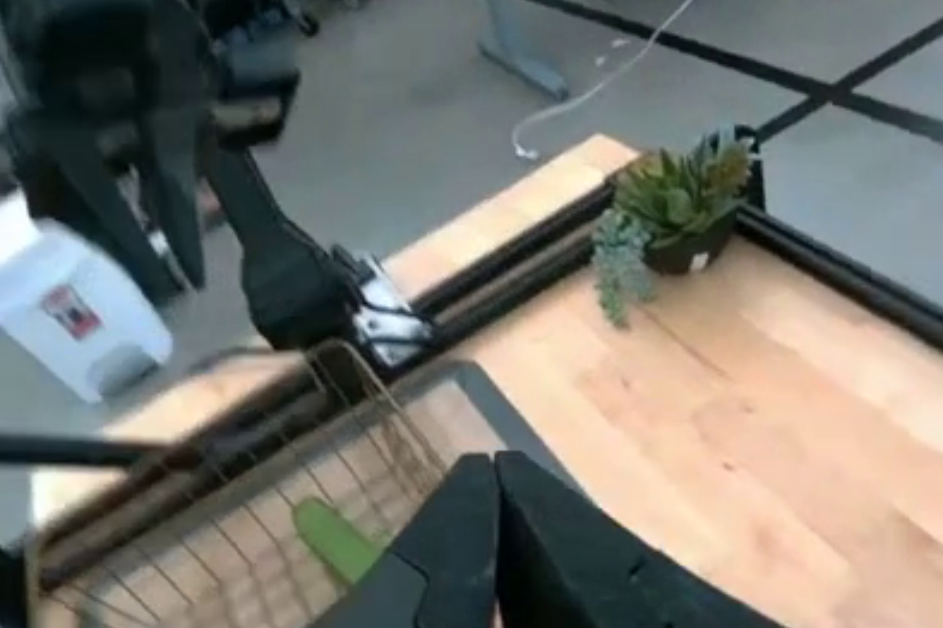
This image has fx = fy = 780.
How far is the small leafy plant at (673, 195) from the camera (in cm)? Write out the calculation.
True size ≈ 15.9 cm
Endpoints: (598, 275), (733, 132)
Size in the image = √((733 − 598)² + (275 − 132)²) = 197 px
Distance from the camera = focal length × true size ÷ size in the image = 780 × 15.9 ÷ 197 = 63.0 cm
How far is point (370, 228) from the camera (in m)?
2.55
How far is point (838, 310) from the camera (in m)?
0.59
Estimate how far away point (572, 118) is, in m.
2.56
